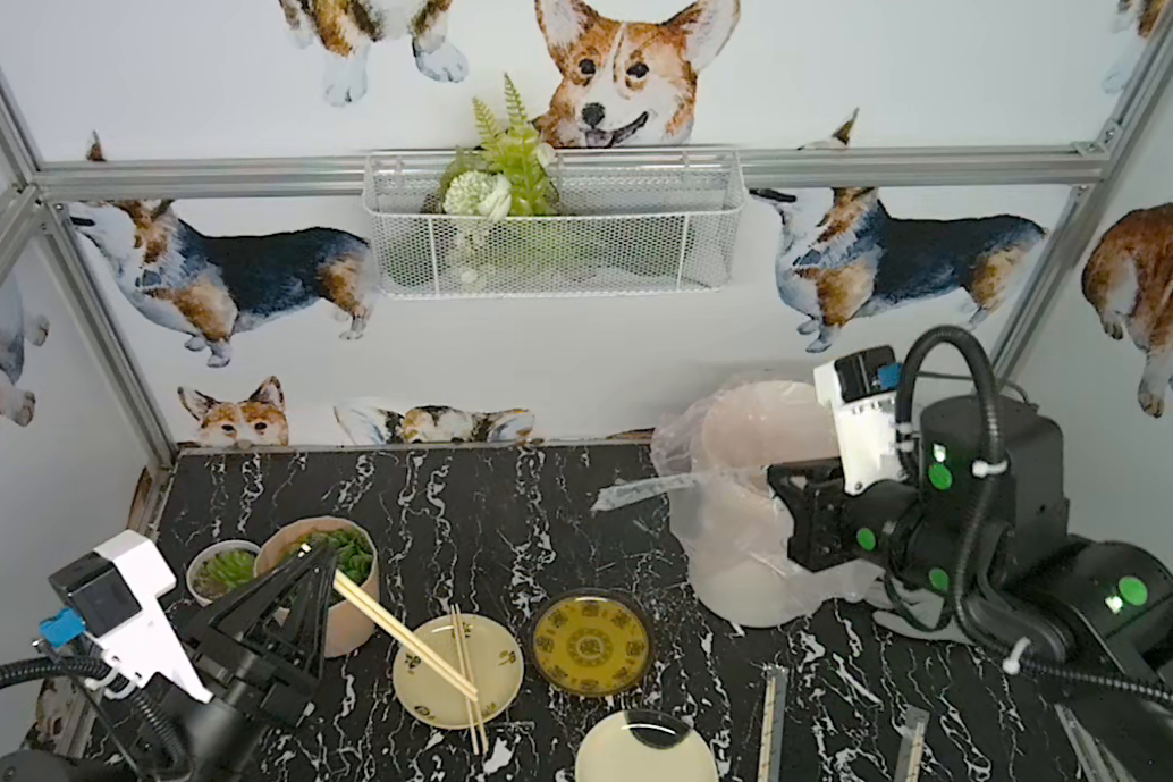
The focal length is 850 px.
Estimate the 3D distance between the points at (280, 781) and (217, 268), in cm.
62.6
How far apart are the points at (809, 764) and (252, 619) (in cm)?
68.8
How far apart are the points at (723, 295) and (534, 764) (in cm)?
55.9
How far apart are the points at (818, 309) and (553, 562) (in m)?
0.49
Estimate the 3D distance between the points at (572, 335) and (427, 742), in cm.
56.9
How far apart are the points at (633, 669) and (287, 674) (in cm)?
58.5
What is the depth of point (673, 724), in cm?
93.8
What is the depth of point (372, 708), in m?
0.97
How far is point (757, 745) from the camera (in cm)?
94.3
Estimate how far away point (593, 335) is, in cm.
115.8
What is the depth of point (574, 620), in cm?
104.8
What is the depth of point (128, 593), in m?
0.42
